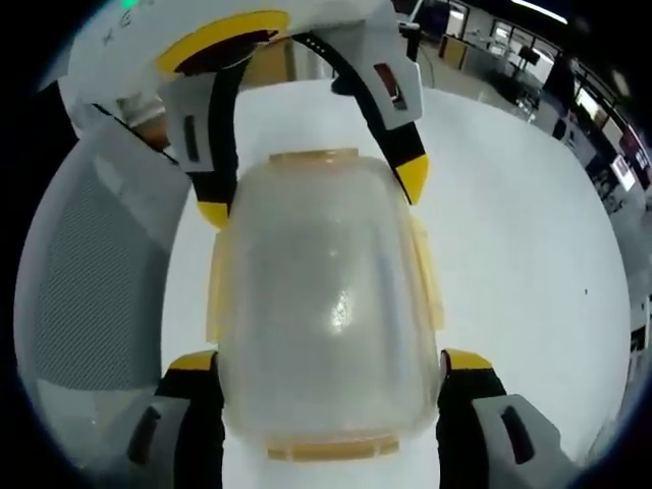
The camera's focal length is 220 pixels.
Which is nearer to the camera, would you say: the spot at column 402, row 105 or the spot at column 413, row 345?
=> The spot at column 402, row 105
I need to know: is the spot at column 350, row 422 over 4 centimetres from the camera? Yes or no?
=> Yes
Depth estimate for the spot at column 238, row 221, please. Round it. Don't use digits.
=> Thirteen centimetres
I need to know: is the spot at column 269, row 225 over 30 centimetres from the camera? Yes or no?
=> No
Can you see whether the spot at column 303, row 93 or the spot at column 160, row 196 is farther from the camera?
=> The spot at column 303, row 93
